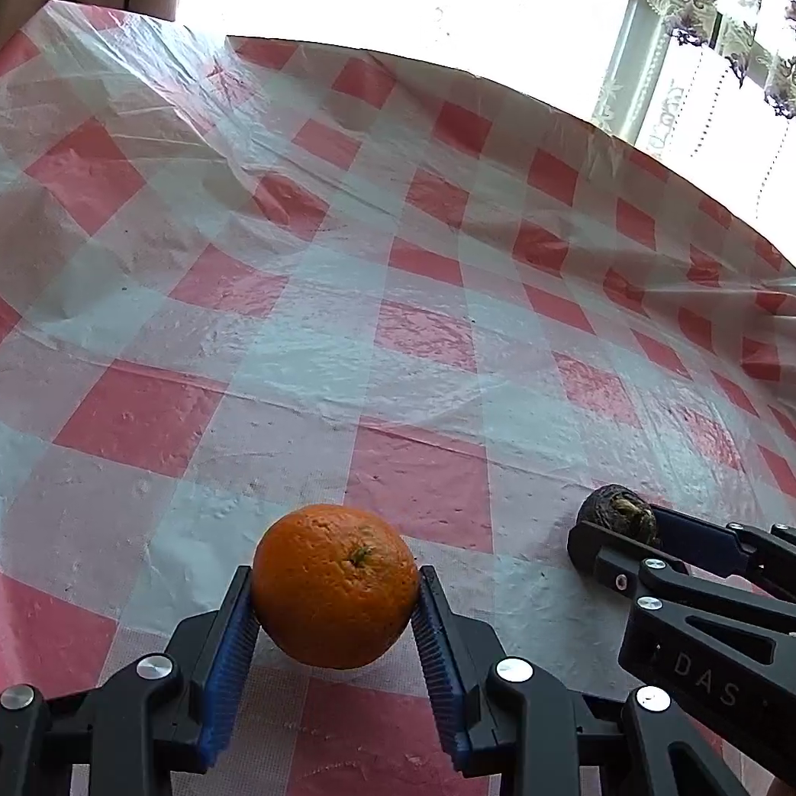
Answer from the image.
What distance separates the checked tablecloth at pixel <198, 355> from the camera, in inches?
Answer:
8.1 inches
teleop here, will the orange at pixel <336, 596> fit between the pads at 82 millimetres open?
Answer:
yes
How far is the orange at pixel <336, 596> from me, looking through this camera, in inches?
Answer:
3.8 inches
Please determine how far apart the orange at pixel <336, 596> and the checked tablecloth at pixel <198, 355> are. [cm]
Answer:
14.7 centimetres
